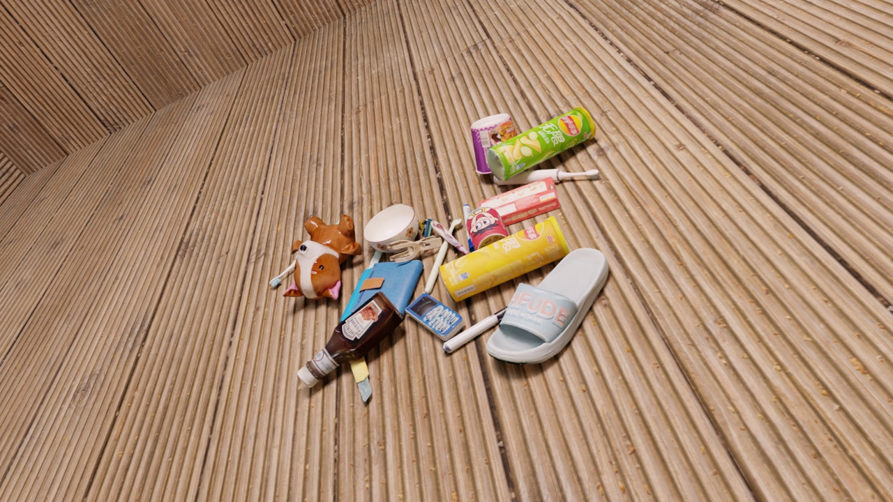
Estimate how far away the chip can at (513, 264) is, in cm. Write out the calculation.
Edge pixels: (445, 287), (563, 234)
Physical span parallel to the image plane ≈ 21.5 cm
Span in pixels = √((563 − 445)² + (287 − 234)²) = 129 px
Focal length ≈ 640 px
Distance from the camera = focal length × physical span ÷ span in pixels = 640 × 21.5 ÷ 129 = 106.7 cm
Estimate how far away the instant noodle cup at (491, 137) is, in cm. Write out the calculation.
Edge pixels: (490, 115), (490, 173)
Physical span parallel to the image plane ≈ 12.0 cm
Span in pixels = 173 − 115 = 58 px
Distance from the camera = focal length × physical span ÷ span in pixels = 640 × 12.0 ÷ 58 = 132.4 cm
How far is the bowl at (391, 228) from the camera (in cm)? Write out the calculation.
Edge pixels: (365, 239), (416, 217)
Physical span parallel to the image plane ≈ 11.3 cm
Span in pixels = √((416 − 365)² + (239 − 217)²) = 56 px
Distance from the camera = focal length × physical span ÷ span in pixels = 640 × 11.3 ÷ 56 = 129.1 cm
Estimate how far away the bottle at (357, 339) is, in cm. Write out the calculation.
Edge pixels: (302, 381), (393, 304)
Physical span parallel to the image plane ≈ 20.0 cm
Span in pixels = √((393 − 302)² + (381 − 304)²) = 119 px
Distance from the camera = focal length × physical span ÷ span in pixels = 640 × 20.0 ÷ 119 = 107.6 cm
